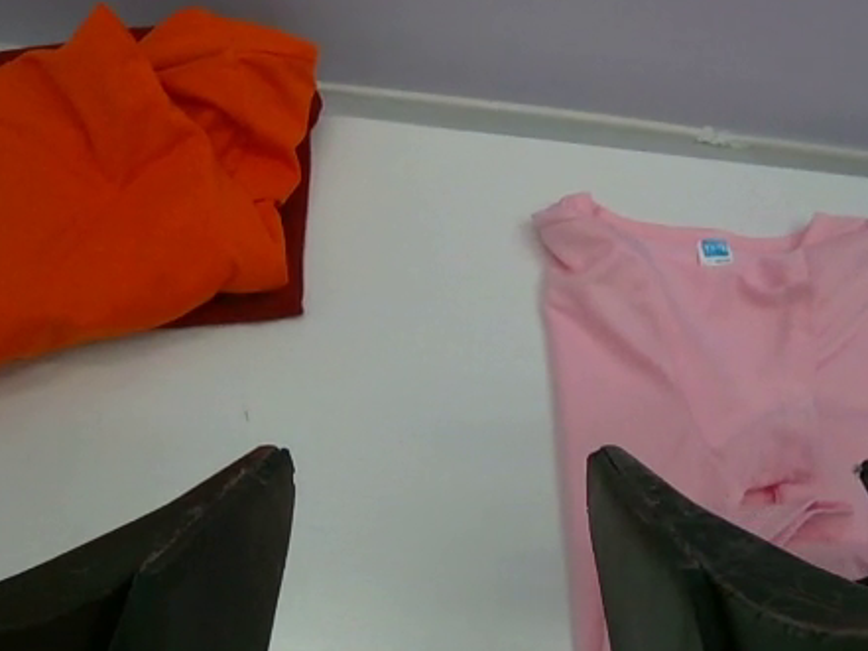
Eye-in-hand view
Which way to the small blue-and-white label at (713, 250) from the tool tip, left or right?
Right
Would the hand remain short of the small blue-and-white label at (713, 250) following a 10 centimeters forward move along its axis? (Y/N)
Y
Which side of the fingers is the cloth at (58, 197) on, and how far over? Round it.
Left by 0.23 meters
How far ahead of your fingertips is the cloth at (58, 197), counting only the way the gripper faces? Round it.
0.27 meters
